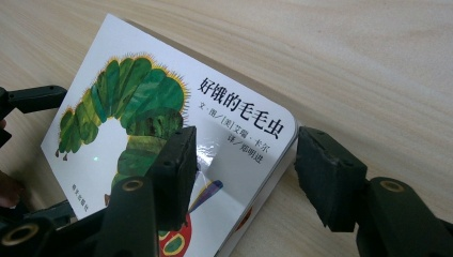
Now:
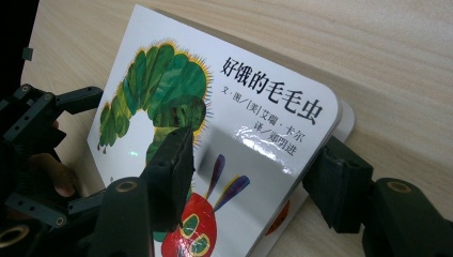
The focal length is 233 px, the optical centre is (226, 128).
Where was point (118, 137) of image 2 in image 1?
[83, 144]
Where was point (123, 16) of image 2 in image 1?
[90, 19]
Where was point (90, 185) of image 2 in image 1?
[42, 195]
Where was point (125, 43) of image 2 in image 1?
[94, 47]
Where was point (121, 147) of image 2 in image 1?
[87, 154]
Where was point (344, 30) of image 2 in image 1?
[301, 55]
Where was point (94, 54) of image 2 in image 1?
[52, 54]
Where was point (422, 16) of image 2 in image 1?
[354, 51]
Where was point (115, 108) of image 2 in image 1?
[81, 114]
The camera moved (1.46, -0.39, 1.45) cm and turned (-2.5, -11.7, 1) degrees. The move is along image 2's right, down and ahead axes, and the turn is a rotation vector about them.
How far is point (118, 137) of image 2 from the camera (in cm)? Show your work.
Same point in image 1: (83, 144)
Lens distortion: small
With the camera's turn undone = (83, 144) rotated by (2.5, 11.7, -1) degrees = (142, 135)
Shift in x = 142 - 118 = 24 px
Pixels from centre = 142 - 226 = -84 px
Depth = (focal length * move right - pixels from centre * move ahead) / shift = (233 * 1.46 - (-84) * 1.45) / 24 = (340.18 - (-121.8)) / 24 = 461.98 / 24 = 19.2 cm
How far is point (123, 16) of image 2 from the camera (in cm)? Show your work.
Same point in image 1: (90, 19)
Lens distortion: small
With the camera's turn undone = (90, 19) rotated by (2.5, 11.7, -1) degrees = (144, 19)
Shift in x = 144 - 123 = 21 px
Pixels from centre = 144 - 226 = -82 px
Depth = (focal length * move right - pixels from centre * move ahead) / shift = (233 * 1.46 - (-82) * 1.45) / 21 = (340.18 - (-118.9)) / 21 = 459.08 / 21 = 21.9 cm
